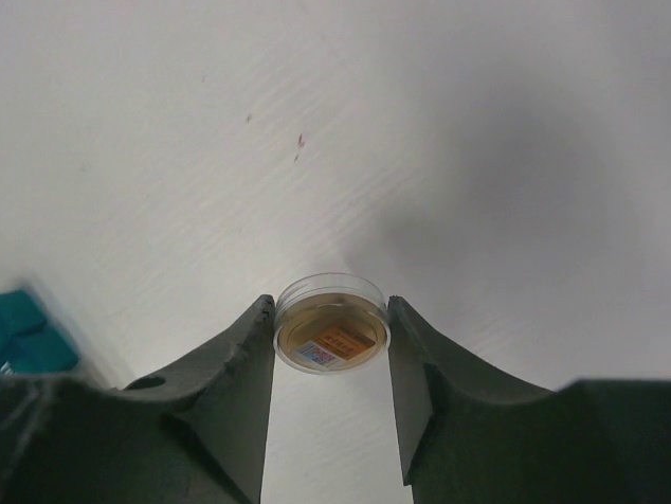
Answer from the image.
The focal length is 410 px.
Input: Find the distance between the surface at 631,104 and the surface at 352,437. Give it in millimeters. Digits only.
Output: 189
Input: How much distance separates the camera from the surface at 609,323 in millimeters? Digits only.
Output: 170
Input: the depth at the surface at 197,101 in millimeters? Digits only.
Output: 198
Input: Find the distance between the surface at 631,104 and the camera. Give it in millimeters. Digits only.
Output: 157
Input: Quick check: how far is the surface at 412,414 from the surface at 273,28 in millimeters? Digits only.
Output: 170
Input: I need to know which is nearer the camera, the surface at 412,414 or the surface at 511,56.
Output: surface at 412,414
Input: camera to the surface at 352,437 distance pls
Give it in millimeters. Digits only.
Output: 204
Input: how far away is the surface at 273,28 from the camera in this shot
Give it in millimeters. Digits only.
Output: 185
